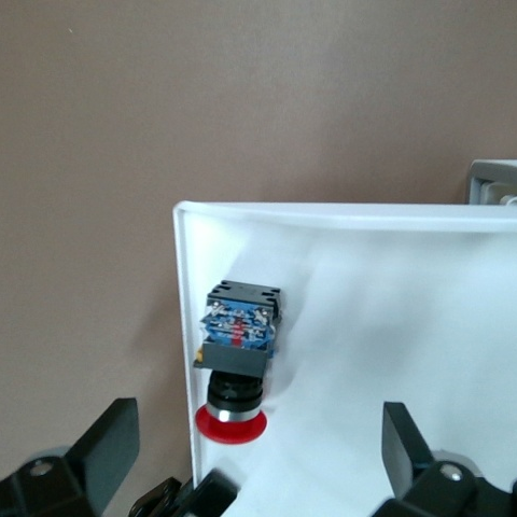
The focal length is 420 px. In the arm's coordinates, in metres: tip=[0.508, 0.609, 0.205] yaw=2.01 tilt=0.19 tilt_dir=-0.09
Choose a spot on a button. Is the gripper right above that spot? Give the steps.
Button: at (237, 345)
Spot straight below the gripper: (278, 350)
Error right in the image ~ -0.019 m
Error up in the image ~ 0.008 m
Image right, in the arm's axes = (cos(yaw), sin(yaw)) = (cos(2.01), sin(2.01)) = (-0.425, 0.905)
Image up, in the arm's axes = (-sin(yaw), cos(yaw)) = (-0.905, -0.425)
Move = error right * image right + error up * image up = -0.019 * (-0.425, 0.905) + 0.008 * (-0.905, -0.425) = (0.001, -0.021) m
New position = tip + move = (0.508, 0.609) + (0.001, -0.021) = (0.509, 0.588) m
Distance to move = sqrt(0.001**2 + (-0.021)**2) = 0.021 m
Lined up (within 0.02 m)? 0.021 >= 0.02, so no
